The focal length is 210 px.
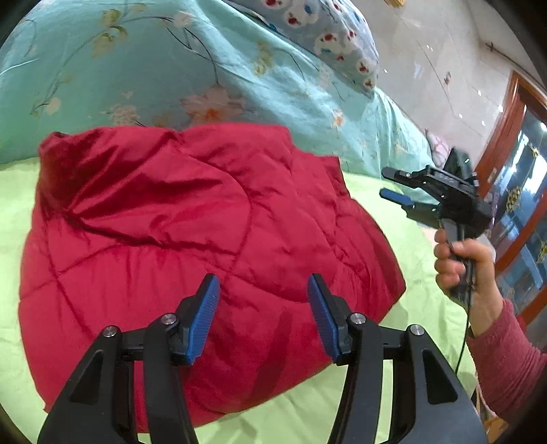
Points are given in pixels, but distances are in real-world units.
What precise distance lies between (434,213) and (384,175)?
109mm

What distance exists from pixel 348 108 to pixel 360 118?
68 mm

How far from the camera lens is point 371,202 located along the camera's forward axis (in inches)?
22.61

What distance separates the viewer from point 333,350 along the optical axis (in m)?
0.066

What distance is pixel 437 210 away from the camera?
237 millimetres

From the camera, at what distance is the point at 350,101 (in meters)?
0.466

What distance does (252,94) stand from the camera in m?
0.306

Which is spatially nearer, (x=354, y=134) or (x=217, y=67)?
(x=217, y=67)

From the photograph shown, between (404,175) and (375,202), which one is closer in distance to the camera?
(404,175)

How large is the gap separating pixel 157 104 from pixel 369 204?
57.7cm

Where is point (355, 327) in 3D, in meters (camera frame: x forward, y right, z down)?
(0.068, 0.035, 0.040)

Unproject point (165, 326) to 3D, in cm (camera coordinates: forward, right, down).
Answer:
(6.7, -3.7, 3.9)

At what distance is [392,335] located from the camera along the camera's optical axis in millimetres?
65

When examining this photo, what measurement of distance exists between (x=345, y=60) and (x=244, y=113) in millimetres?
304

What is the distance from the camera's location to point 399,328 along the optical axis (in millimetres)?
292

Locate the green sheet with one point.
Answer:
(387, 387)

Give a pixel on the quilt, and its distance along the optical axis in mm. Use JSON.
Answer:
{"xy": [170, 68], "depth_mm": 223}

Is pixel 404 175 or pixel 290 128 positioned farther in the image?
pixel 290 128

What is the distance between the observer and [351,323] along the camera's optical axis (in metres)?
0.071
